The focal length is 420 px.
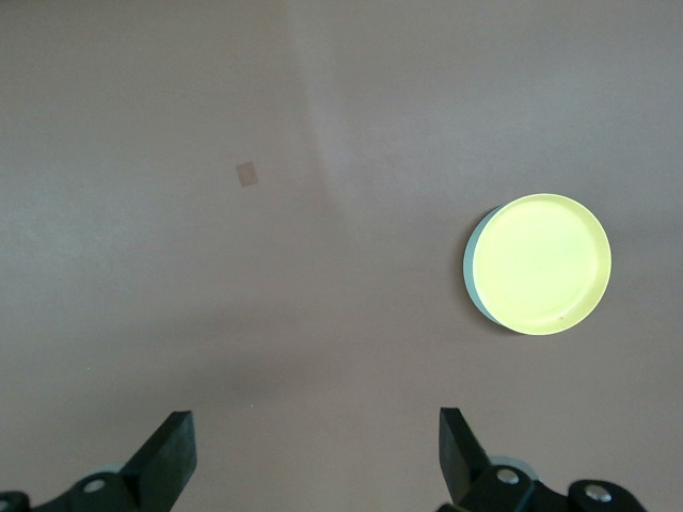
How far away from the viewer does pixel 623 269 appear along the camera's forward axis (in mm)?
576

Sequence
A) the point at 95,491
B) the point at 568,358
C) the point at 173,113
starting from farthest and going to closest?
the point at 568,358 → the point at 173,113 → the point at 95,491

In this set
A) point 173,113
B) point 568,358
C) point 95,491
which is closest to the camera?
point 95,491

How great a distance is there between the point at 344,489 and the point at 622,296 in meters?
0.48

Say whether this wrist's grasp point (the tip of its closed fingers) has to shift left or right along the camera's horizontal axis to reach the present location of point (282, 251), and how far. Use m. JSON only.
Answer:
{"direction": "left", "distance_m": 0.074}

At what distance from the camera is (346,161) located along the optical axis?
0.55m

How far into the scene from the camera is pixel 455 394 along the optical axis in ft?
1.91

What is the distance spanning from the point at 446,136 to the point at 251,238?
0.29 meters

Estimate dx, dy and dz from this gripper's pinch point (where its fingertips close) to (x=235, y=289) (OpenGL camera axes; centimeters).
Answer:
(-13.8, 2.3, -39.6)

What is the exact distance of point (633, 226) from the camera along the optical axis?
1.874ft

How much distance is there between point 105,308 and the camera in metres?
0.56

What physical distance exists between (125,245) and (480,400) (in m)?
0.54

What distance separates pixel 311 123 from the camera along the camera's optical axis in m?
0.54

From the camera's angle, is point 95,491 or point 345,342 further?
point 345,342

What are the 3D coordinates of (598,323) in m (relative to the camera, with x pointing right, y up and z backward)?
(0.359, -0.090, -0.582)

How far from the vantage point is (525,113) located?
1.813 ft

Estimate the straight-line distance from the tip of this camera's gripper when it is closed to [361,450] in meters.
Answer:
0.47

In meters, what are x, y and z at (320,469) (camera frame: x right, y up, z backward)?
(-0.034, -0.298, -0.586)

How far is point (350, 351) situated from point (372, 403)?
0.269 ft

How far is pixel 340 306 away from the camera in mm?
567

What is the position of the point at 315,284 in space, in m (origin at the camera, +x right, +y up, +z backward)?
(-0.040, -0.032, -0.563)

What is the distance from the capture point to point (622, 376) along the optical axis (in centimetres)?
58.9

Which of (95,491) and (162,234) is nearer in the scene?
(95,491)

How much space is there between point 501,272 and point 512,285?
2.5cm

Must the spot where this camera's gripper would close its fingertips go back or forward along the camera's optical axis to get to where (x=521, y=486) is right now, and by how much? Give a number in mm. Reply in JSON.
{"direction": "back", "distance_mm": 65}

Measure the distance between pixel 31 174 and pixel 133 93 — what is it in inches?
6.80

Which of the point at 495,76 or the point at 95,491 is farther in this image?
the point at 495,76
